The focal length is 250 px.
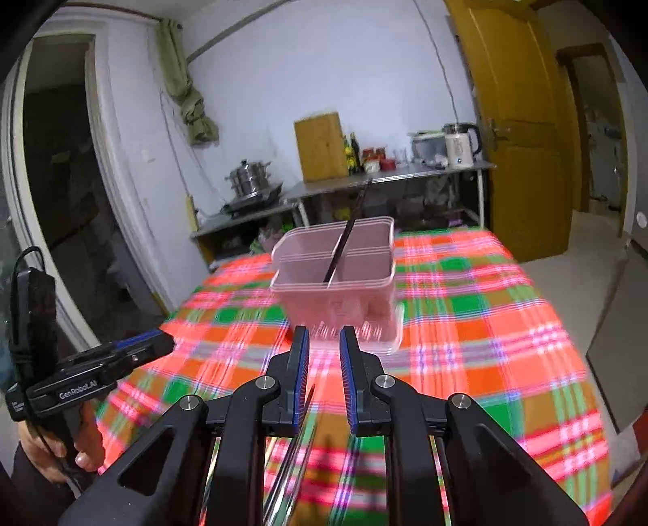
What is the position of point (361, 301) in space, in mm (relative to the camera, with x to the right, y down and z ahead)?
(42, 32, 266)

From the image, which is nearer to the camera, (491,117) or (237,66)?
(491,117)

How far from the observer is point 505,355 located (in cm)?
22.2

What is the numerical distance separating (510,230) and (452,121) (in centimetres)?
81.9

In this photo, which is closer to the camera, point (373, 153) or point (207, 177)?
point (373, 153)

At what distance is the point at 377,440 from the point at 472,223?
146.4 cm

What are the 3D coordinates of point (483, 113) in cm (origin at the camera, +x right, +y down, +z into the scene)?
(90.0, -88.4, 96.2)

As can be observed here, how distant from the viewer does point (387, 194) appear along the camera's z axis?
5.014 ft

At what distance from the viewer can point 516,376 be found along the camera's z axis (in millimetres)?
192

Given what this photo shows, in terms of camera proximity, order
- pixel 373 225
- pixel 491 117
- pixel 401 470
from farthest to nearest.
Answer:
pixel 491 117
pixel 373 225
pixel 401 470

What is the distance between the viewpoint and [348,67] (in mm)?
1219

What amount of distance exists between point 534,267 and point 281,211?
1693 mm

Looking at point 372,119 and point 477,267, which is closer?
point 477,267

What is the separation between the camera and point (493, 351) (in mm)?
235

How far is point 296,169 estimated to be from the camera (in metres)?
1.636

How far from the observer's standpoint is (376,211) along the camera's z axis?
5.185 feet

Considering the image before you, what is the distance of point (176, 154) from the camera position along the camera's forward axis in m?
1.286

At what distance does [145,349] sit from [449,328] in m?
0.336

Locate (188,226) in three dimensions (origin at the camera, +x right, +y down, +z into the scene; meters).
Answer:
(-0.844, -0.283, 1.403)

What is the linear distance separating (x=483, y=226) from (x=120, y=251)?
2660mm

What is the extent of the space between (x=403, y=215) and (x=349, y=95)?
2.878 ft

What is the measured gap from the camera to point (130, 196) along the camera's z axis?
1.008 metres

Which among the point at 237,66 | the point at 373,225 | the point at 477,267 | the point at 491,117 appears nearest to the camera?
the point at 373,225
